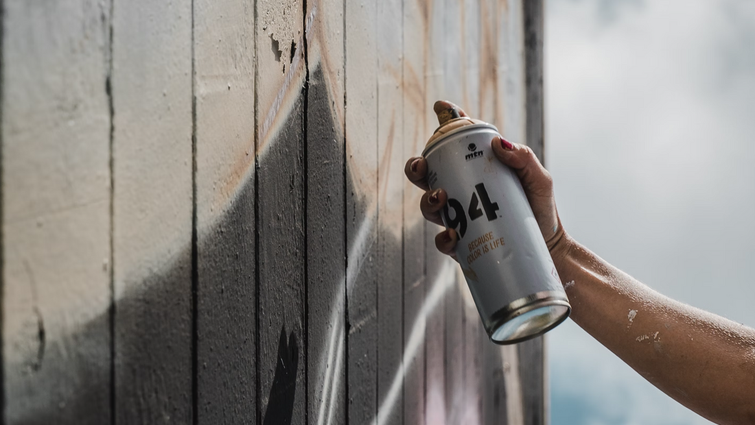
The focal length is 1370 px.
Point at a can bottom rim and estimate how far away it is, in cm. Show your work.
Position in the image: (528, 317)
Opposite edges: (488, 333), (569, 302)
Size in pixels = √((569 − 488)² + (333 − 302)²) = 87 px
Physical size ≈ 6.6 cm
Depth = focal length × physical size ÷ size in pixels = 1370 × 6.6 ÷ 87 = 103.9 cm
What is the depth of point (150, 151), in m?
0.778
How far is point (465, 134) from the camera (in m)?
1.048
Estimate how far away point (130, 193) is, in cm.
76.1
